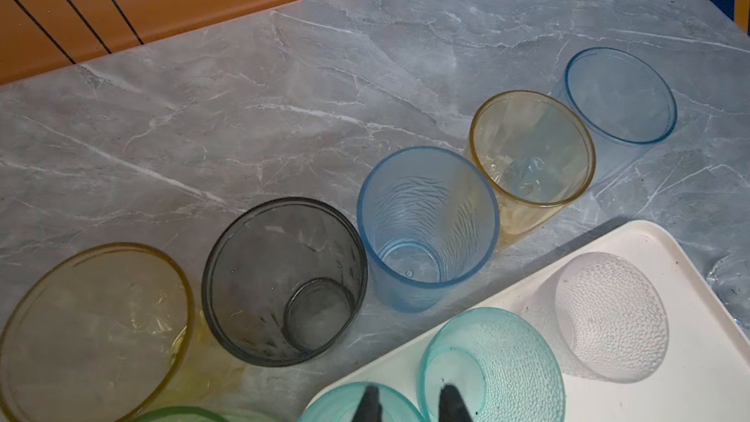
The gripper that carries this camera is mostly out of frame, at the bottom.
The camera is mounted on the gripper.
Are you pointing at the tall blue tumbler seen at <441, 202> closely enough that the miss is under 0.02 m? No
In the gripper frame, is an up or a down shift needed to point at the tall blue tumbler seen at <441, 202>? Down
